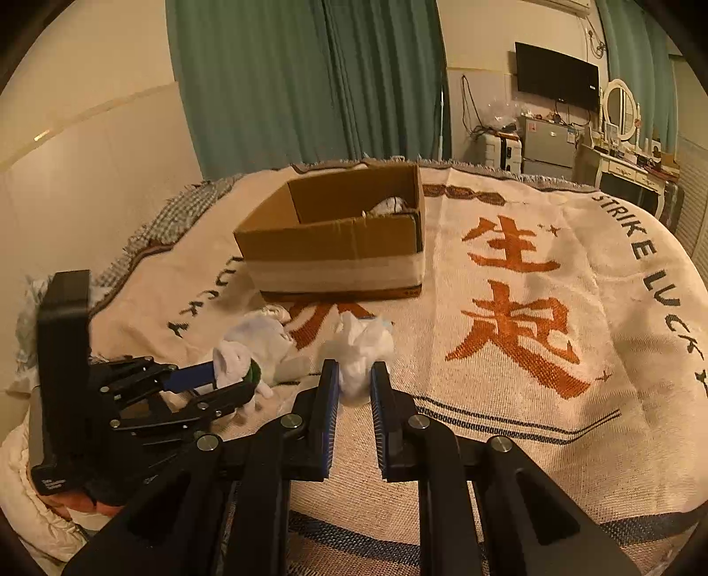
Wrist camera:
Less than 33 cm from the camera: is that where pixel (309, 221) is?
no
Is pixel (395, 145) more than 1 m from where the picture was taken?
yes
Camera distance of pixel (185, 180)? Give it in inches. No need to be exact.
32 in
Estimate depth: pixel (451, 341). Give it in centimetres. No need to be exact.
24 cm
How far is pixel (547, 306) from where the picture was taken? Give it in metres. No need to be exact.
0.27 m
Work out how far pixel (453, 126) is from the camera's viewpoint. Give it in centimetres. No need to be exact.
174 cm
